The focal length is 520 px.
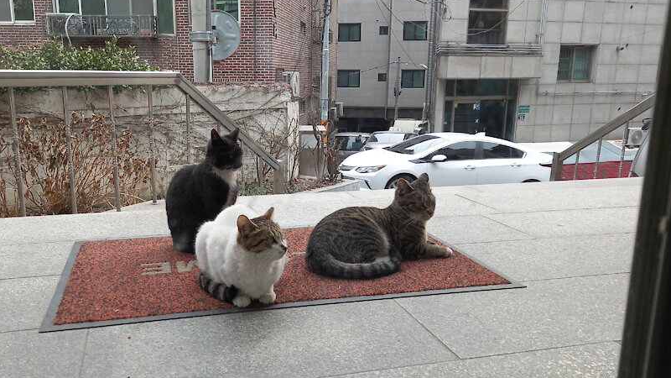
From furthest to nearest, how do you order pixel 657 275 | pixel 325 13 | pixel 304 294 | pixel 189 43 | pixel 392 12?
1. pixel 392 12
2. pixel 325 13
3. pixel 189 43
4. pixel 304 294
5. pixel 657 275

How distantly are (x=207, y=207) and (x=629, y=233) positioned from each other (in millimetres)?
2892

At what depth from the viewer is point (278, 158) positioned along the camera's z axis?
31.3 feet

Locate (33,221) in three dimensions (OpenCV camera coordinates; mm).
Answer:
(-2177, 233, 3576)

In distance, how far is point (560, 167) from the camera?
668 centimetres

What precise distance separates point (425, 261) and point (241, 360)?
148cm

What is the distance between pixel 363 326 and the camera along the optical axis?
2.20m

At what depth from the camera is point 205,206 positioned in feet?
9.36

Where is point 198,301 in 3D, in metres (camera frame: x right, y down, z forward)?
(-0.64, 0.52, 2.35)

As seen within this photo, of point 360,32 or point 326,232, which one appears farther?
point 360,32

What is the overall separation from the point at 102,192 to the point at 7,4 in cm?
1067

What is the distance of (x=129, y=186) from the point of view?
511cm

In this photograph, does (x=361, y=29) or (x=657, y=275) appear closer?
(x=657, y=275)

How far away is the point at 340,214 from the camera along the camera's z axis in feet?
9.95

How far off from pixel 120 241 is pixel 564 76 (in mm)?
22504

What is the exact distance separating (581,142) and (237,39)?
5.32 m

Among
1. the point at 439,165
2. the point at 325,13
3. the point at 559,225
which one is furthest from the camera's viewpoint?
the point at 325,13

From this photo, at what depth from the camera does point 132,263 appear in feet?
9.26

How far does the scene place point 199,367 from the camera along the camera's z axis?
1832 mm

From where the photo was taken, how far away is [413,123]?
69.6 ft

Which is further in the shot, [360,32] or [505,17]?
[360,32]

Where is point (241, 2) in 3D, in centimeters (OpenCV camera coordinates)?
(-230, -451, 1247)

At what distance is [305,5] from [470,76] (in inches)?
301
